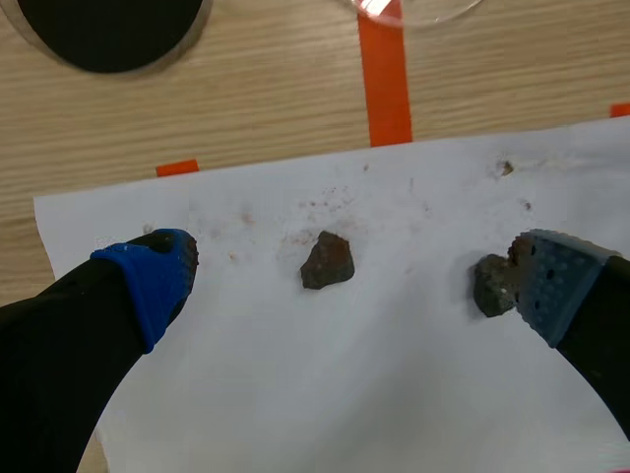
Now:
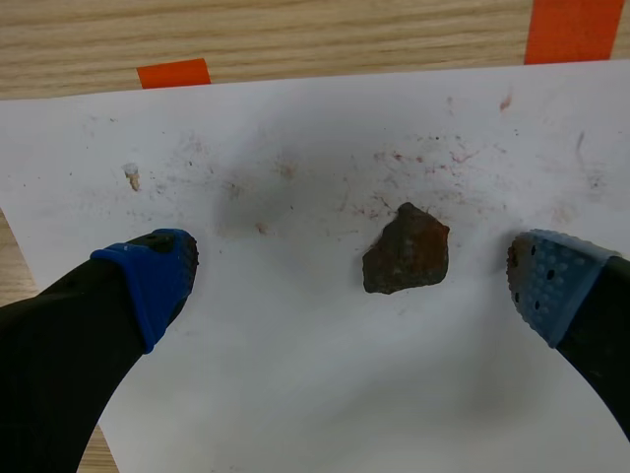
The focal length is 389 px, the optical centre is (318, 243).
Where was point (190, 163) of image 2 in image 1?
[186, 218]
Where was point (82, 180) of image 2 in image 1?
[113, 238]
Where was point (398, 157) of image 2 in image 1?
[313, 204]
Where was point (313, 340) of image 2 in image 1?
[275, 339]
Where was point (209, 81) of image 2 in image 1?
[198, 170]
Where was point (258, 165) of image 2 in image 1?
[229, 216]
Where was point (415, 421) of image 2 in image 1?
[358, 400]
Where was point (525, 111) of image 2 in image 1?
[378, 172]
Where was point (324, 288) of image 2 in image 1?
[278, 296]
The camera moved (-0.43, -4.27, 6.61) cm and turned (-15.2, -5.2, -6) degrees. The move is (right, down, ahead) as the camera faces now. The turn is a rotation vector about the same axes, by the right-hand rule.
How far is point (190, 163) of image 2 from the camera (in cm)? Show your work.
In image 1: (186, 218)
Lens distortion: small
Without the rotation = (186, 218) rotated by (15.2, 5.2, 6) degrees = (227, 100)
Disparity in y = 100 − 163 = -63 px
Pixels from centre = 100 − 243 = -143 px
Depth = (focal length × move down − pixels from centre × move ahead) / disparity = (389 × (-4.27) − (-143) × 6.61) / (-63) = (-1661.03 − (-945.23)) / (-63) = -715.8 / (-63) = 11.4 cm
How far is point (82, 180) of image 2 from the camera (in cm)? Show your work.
In image 1: (113, 238)
Lens distortion: small
Without the rotation = (113, 238) rotated by (15.2, 5.2, 6) degrees = (155, 114)
Disparity in x = 155 − 82 = 73 px
Pixels from centre = 155 − 318 = -163 px
Depth = (focal length × move right − pixels from centre × move ahead) / disparity = (389 × (-0.43) − (-163) × 6.61) / 73 = (-167.27 − (-1077.43)) / 73 = 910.16 / 73 = 12.5 cm
